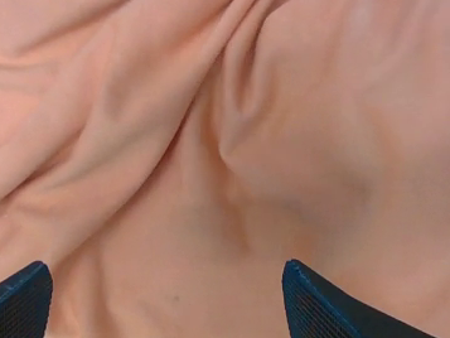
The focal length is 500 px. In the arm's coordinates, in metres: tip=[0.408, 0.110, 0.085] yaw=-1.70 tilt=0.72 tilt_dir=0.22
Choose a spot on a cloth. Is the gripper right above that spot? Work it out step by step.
Cloth: at (164, 100)
Where the gripper would land: (215, 220)
Error right in the picture ≈ -0.023 m
Error up in the picture ≈ 0.051 m
Picture right, in the arm's axes = (cos(yaw), sin(yaw)) = (cos(-1.70), sin(-1.70)) = (-0.129, -0.992)
Picture up, in the arm's axes = (-sin(yaw), cos(yaw)) = (0.992, -0.129)
Move = error right × picture right + error up × picture up = -0.023 × (-0.129, -0.992) + 0.051 × (0.992, -0.129) = (0.054, 0.016) m
Goal = tip + move = (0.408, 0.110) + (0.054, 0.016) = (0.462, 0.126) m
Length of the move = √(0.054² + 0.016²) = 0.056 m
Lined up (within 0.02 m)? 0.056 ≥ 0.02, so no
